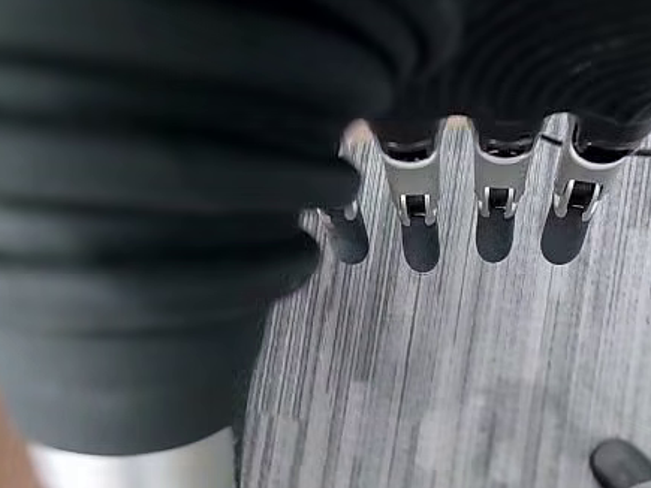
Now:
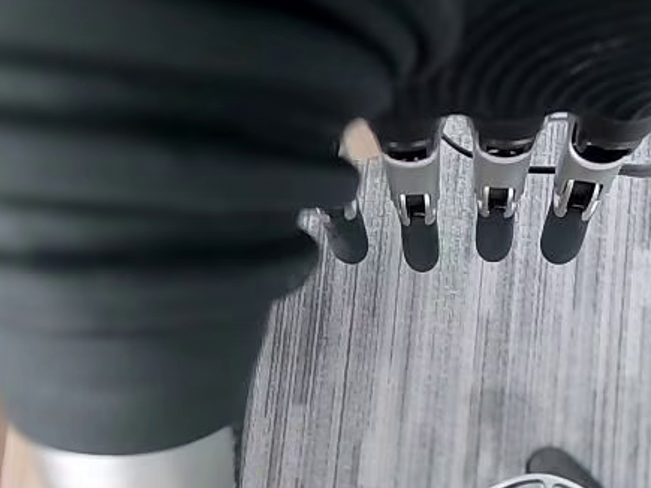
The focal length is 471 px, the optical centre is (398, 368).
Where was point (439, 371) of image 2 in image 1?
[503, 355]
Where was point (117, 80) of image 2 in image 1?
on the gripper
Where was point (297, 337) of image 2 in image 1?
[361, 313]
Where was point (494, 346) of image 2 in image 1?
[563, 331]
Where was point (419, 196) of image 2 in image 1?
on the gripper
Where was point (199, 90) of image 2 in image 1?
on the gripper
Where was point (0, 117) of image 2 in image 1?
on the gripper
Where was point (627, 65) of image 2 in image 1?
on the gripper
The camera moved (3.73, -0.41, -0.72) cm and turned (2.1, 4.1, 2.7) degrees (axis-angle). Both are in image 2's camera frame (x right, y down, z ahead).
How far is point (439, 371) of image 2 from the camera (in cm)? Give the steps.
Same point in image 1: (503, 355)
Lens distortion: small
Without the rotation = (503, 355) rotated by (-2.1, -4.1, -2.7) degrees = (468, 368)
Parallax in x = 468 − 439 = 29 px
Pixels from centre = 468 − 398 = 70 px
Depth = (focal length × move right − pixels from centre × move ahead) / parallax = (471 × 3.73 − 70 × (-0.72)) / 29 = (1756.83 − (-50.4)) / 29 = 1807.23 / 29 = 62.3 cm
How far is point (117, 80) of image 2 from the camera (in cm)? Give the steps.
Same point in image 1: it moves with the camera, so can't triangulate
Depth by eye ≈ 4.0 cm
